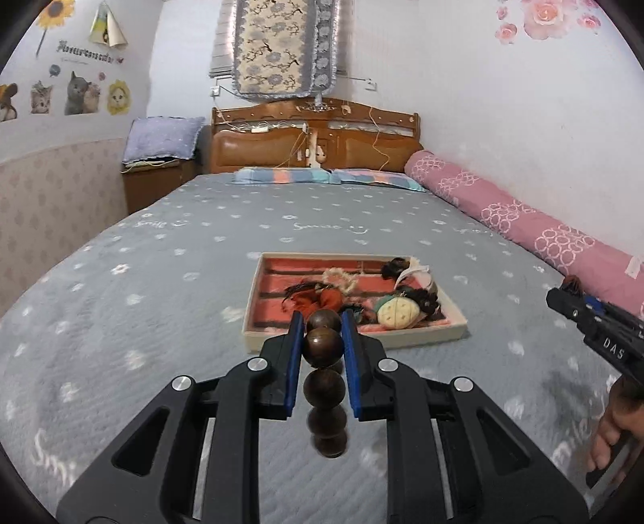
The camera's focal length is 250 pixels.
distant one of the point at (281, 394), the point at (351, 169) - the point at (351, 169)
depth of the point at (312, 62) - 1.57 m
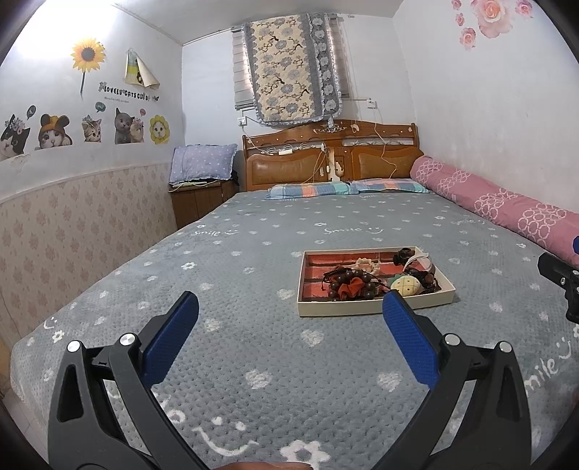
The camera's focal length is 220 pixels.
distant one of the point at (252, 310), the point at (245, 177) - the point at (245, 177)
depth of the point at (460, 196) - 1.06 m
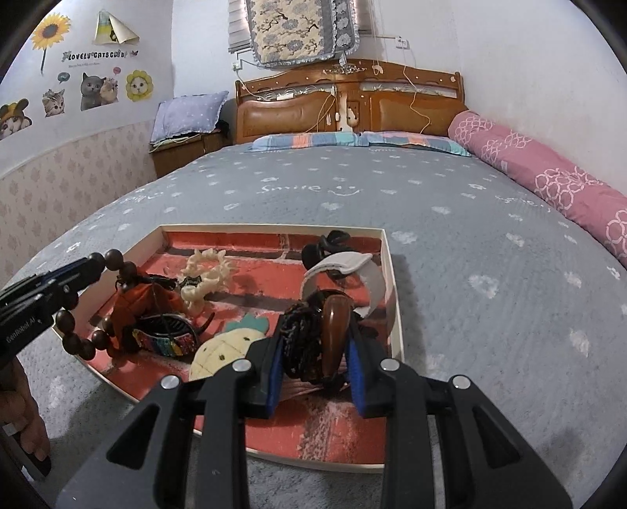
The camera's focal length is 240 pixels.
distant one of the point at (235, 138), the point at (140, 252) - the point at (235, 138)
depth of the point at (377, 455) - 0.10 m
